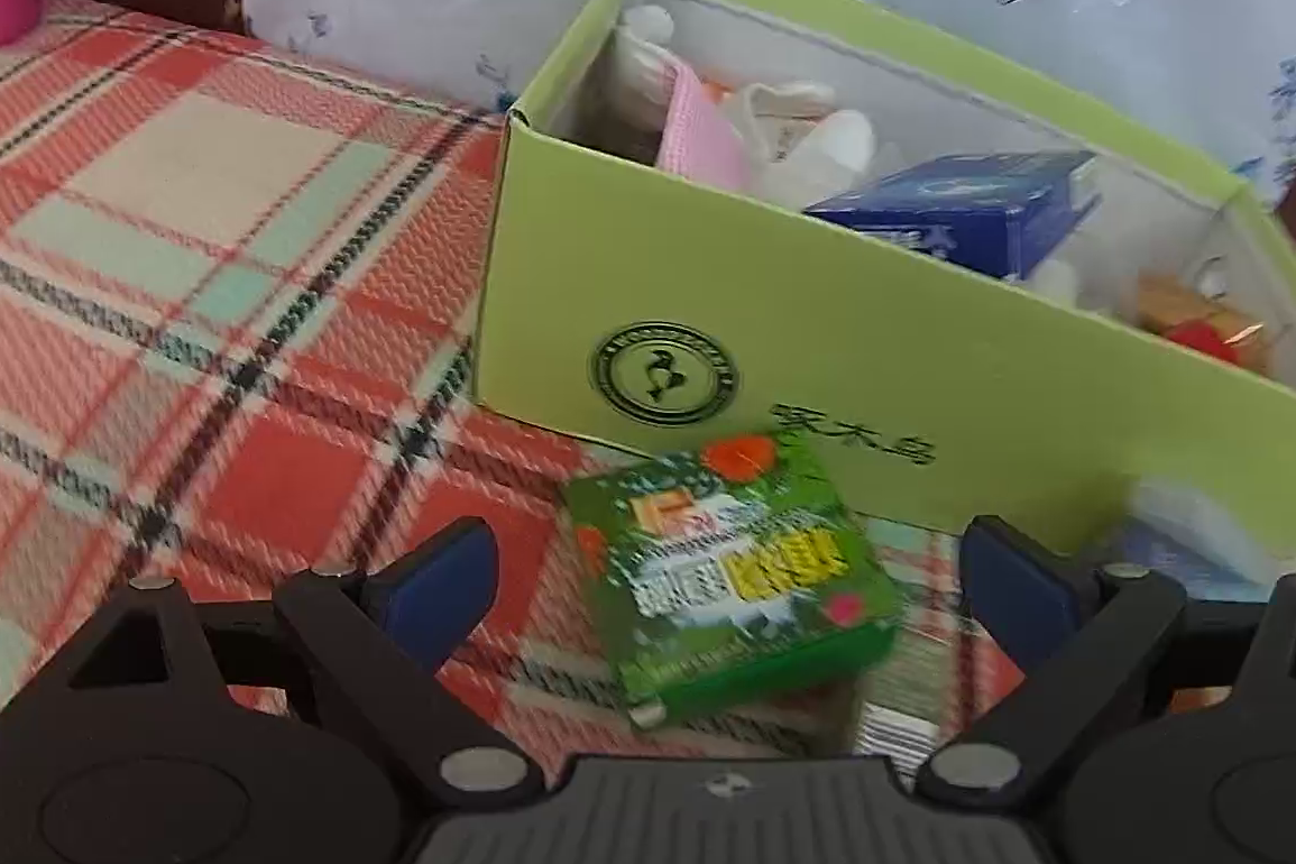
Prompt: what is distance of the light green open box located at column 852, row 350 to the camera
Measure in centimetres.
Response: 18.9

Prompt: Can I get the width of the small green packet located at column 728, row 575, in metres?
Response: 0.062

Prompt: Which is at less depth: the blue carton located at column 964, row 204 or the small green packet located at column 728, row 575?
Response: small green packet

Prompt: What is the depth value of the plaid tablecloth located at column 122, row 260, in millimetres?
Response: 204

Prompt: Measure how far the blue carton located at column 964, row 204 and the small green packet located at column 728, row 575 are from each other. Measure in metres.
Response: 0.123

